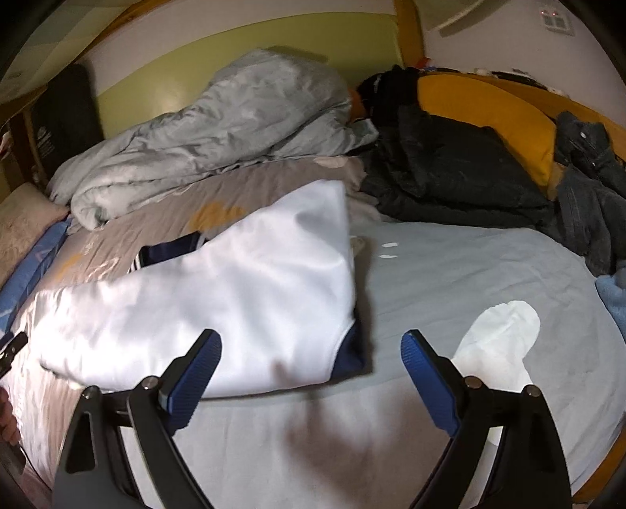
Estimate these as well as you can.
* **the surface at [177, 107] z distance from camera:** 78.7 centimeters.
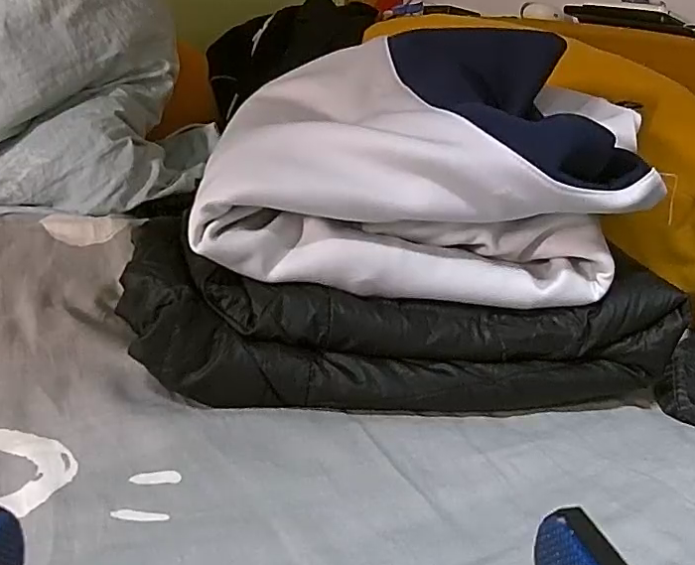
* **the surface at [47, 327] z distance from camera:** 32.6 centimeters.
